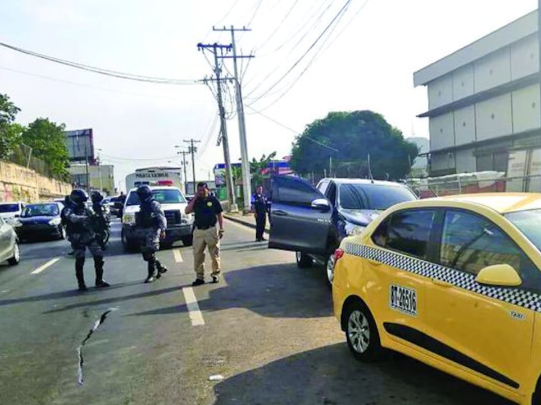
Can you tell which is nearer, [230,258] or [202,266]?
[202,266]

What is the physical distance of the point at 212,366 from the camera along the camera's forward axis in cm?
527

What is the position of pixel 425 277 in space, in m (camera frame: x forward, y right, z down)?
(4.17, 1.19, 0.58)

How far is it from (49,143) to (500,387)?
230 feet

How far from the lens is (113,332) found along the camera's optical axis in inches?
262

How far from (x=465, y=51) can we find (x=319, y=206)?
162ft

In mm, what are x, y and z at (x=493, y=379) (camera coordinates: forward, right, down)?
(3506, 1450, 1153)

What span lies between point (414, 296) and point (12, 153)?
134 feet

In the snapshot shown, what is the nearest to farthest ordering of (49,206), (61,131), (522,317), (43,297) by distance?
1. (522,317)
2. (43,297)
3. (49,206)
4. (61,131)

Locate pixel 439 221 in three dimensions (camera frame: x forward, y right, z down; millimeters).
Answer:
(4306, 1340, 154)

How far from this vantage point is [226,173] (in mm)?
40345

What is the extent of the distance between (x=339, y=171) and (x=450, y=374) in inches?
2138

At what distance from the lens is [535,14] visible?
141ft

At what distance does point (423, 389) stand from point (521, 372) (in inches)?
48.9

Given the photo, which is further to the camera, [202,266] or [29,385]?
[202,266]

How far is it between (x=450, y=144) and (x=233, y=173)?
82.1ft

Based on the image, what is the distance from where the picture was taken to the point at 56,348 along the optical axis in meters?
6.14

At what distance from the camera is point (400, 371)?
4796 millimetres

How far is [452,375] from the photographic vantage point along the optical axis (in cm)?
417

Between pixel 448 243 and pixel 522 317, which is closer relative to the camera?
pixel 522 317

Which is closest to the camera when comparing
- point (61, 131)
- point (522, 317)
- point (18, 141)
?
point (522, 317)

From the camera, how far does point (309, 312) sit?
728 centimetres

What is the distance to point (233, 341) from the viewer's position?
6.06 meters
